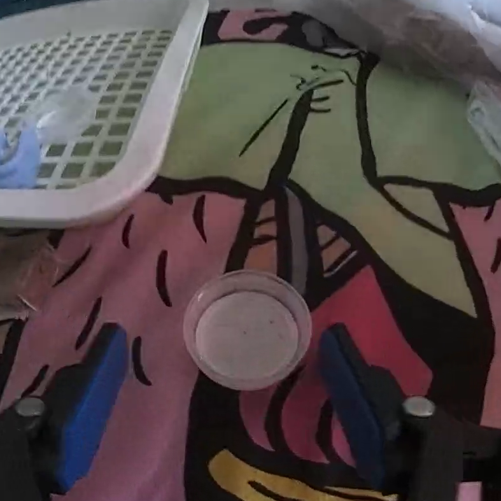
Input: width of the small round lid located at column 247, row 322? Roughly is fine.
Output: 43 millimetres
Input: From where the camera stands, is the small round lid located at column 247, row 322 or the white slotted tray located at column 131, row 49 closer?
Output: The small round lid
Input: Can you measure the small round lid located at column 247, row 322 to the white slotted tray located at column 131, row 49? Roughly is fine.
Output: 228 millimetres
